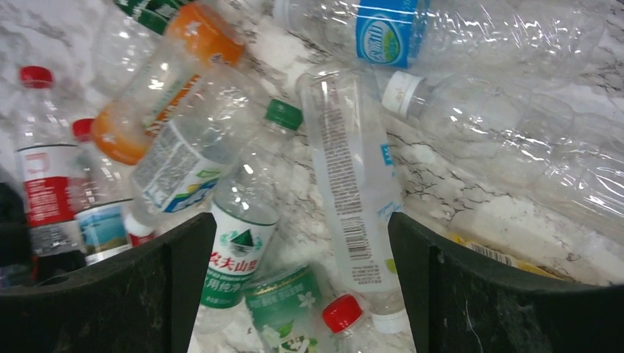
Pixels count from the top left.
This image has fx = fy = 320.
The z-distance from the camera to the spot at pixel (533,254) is 244 millimetres.
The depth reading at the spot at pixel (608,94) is 223 millimetres.
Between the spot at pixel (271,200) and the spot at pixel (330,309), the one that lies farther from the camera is the spot at pixel (271,200).
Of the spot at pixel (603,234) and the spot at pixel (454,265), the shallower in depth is the spot at pixel (454,265).
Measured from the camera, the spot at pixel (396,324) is 243 millimetres away.
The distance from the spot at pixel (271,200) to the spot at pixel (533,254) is 229 millimetres.
